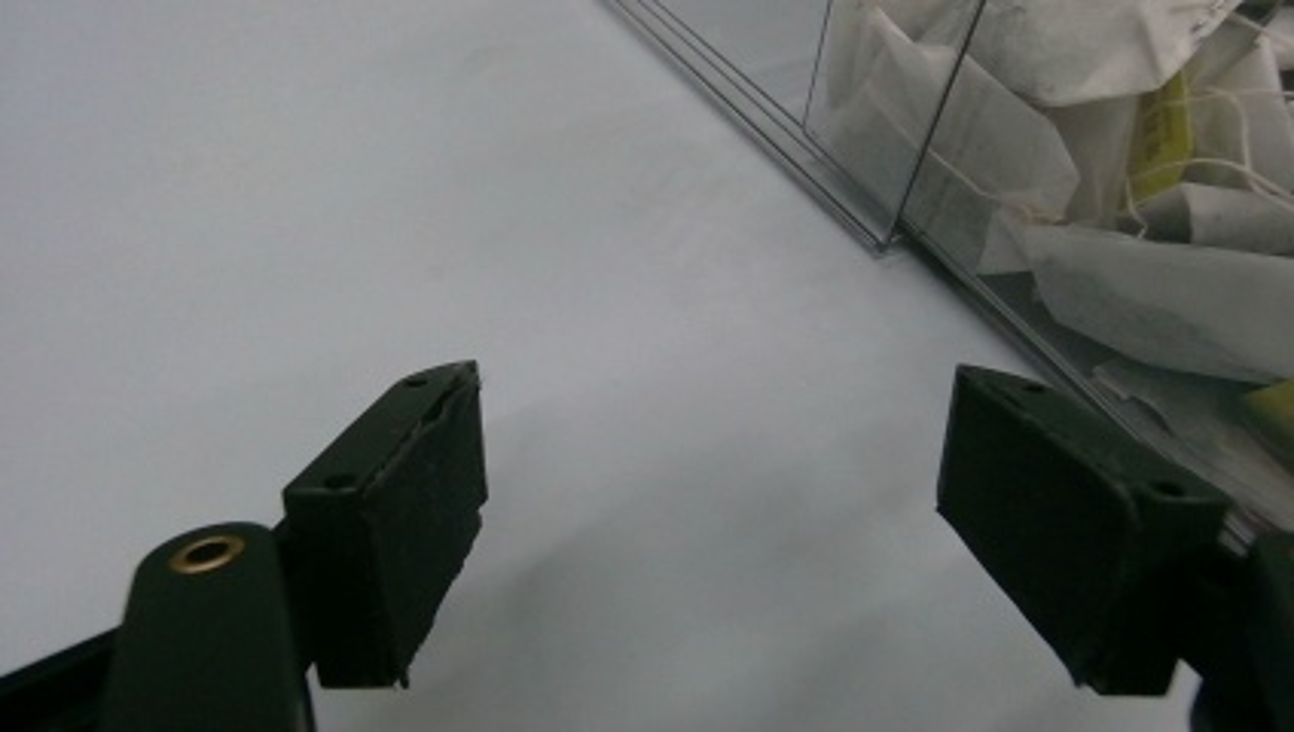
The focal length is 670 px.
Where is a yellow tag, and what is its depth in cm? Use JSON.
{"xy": [1161, 135], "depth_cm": 10.8}
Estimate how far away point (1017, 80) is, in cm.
12.1
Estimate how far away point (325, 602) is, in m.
0.064
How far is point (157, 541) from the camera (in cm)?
11.9
